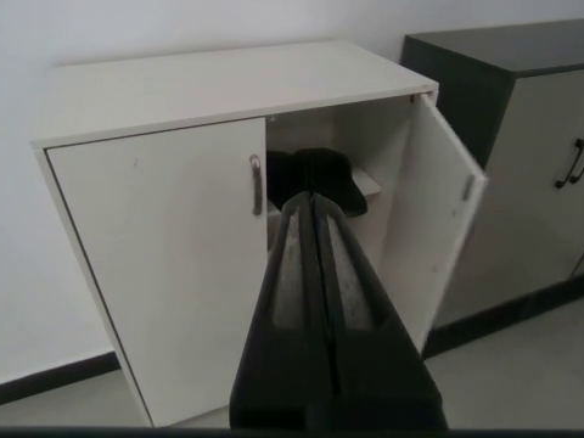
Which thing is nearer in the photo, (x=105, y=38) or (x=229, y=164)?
(x=229, y=164)

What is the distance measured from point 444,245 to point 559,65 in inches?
12.73

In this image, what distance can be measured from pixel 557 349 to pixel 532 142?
700 mm

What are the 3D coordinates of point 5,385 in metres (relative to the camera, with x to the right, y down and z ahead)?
(-0.618, 0.358, 0.831)

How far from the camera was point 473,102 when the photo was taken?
0.64 m

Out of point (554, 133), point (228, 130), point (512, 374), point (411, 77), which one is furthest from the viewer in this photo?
point (512, 374)

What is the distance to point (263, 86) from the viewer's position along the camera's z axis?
48.6cm

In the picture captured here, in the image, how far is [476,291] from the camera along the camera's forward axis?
2.874 ft

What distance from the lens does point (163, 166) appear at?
42.3 centimetres

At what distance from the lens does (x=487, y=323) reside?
1.04 m

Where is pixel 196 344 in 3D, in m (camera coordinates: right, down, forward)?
(-0.149, 0.196, 0.613)

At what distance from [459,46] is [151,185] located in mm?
561

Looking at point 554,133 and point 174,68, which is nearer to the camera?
point 174,68

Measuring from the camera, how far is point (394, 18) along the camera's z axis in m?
0.72

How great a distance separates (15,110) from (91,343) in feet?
1.75

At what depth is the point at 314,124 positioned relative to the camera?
0.78m

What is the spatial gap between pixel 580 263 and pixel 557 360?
0.856 feet

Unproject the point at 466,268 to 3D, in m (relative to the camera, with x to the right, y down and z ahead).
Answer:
(0.343, 0.097, 0.797)

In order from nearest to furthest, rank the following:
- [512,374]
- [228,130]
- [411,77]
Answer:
[228,130] → [411,77] → [512,374]

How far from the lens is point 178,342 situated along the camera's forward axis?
0.59 m

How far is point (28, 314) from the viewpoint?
769 millimetres

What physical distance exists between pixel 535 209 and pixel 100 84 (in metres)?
0.79

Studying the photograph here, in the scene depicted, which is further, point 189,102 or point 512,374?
point 512,374
